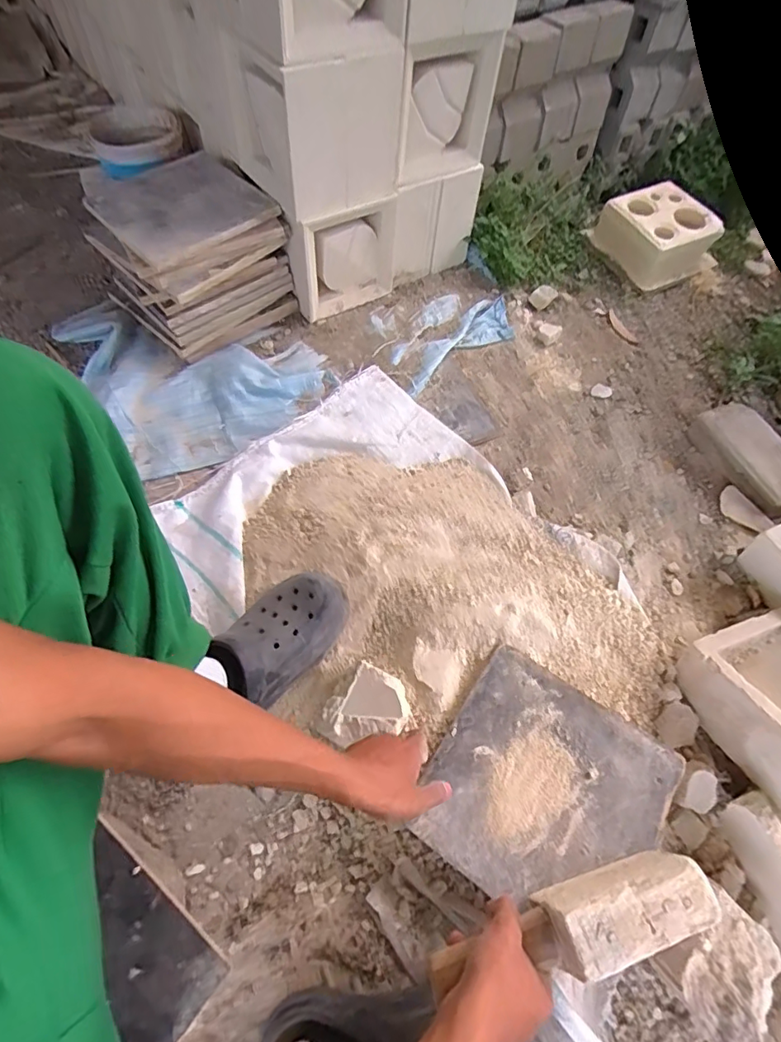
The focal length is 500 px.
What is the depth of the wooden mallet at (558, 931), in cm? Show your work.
Edge pixels: (431, 988), (709, 882)
Actual size: about 26.7 cm
Size in the image = sqrt((709 - 431)^2 + (988 - 882)^2) = 298 px
Depth = focal length * actual size / size in the image = 500 * 26.7 / 298 = 44.8 cm
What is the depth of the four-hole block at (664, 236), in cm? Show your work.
Edge pixels: (615, 196), (695, 275)
Actual size: about 27.1 cm
Size in the image = sqrt((695 - 615)^2 + (275 - 196)^2) = 112 px
Depth = focal length * actual size / size in the image = 500 * 27.1 / 112 = 121.0 cm
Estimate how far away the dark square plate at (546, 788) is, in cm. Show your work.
Edge pixels: (455, 718), (658, 848)
Actual size: about 27.2 cm
Size in the image = sqrt((658 - 455)^2 + (848 - 718)^2) = 241 px
Depth = focal length * actual size / size in the image = 500 * 27.2 / 241 = 56.4 cm
